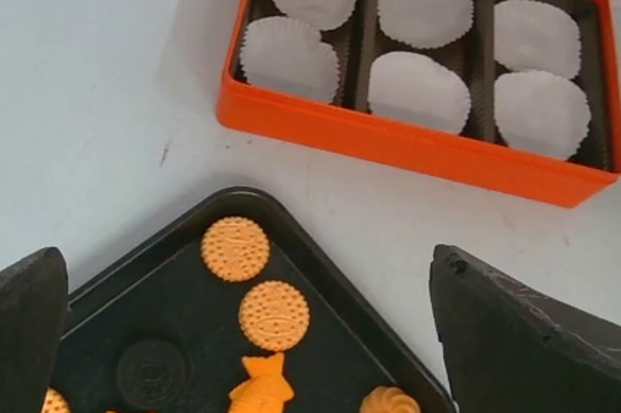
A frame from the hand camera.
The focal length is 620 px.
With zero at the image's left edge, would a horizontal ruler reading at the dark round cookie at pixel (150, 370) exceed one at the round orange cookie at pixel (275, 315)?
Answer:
No
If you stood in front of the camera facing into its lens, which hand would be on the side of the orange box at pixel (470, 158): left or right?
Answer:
Left
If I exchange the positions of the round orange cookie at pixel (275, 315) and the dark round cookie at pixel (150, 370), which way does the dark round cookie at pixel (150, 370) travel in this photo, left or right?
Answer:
Right
